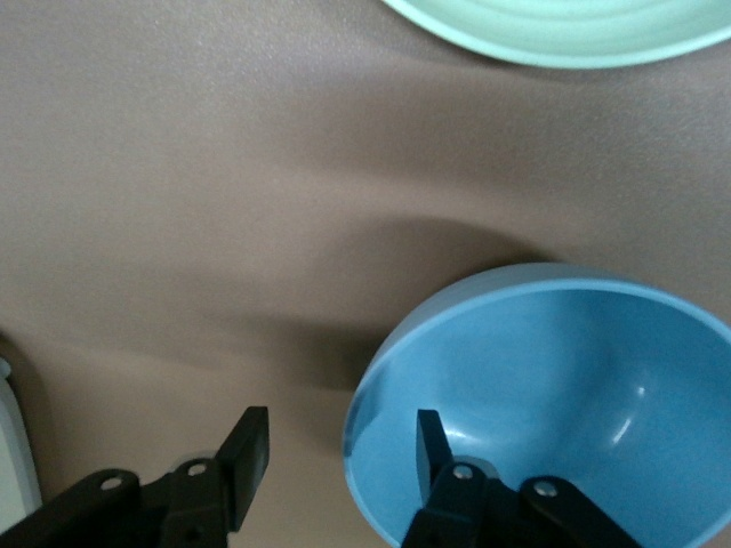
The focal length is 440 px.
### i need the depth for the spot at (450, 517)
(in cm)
9.1cm

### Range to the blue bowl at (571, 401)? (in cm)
18.8cm

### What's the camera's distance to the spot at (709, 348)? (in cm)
13.5cm

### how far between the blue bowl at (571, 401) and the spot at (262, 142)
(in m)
0.165m

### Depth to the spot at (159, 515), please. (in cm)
10.4cm

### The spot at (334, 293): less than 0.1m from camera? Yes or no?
no

